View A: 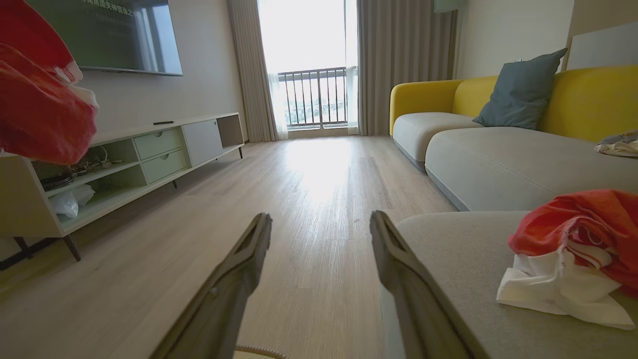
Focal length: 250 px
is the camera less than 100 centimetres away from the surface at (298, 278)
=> Yes
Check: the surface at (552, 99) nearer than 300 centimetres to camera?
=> Yes
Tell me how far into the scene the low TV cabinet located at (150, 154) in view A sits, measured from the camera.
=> 145.5 centimetres
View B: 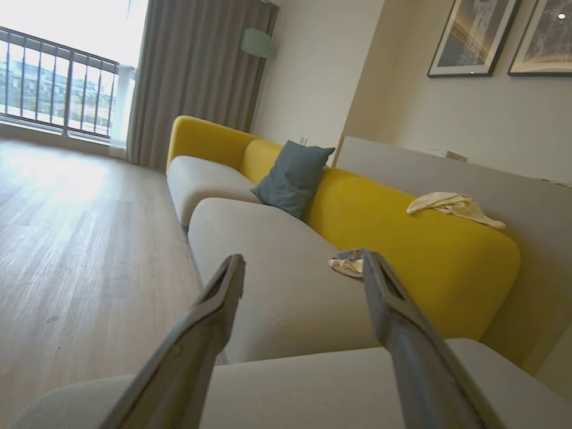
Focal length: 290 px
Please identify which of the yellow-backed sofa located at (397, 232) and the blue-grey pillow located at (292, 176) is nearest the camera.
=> The yellow-backed sofa
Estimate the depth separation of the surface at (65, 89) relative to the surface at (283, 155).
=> 107.5 centimetres
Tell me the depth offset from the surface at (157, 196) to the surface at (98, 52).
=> 47.8 centimetres
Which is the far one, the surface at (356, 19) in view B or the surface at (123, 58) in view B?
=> The surface at (123, 58) in view B
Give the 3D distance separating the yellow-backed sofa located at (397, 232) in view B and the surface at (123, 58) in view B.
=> 309.1 centimetres
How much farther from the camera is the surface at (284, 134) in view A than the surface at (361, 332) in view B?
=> 286.4 centimetres
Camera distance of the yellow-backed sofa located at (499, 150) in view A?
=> 94.6 centimetres
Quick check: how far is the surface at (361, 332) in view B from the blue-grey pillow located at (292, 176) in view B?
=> 96.7 centimetres
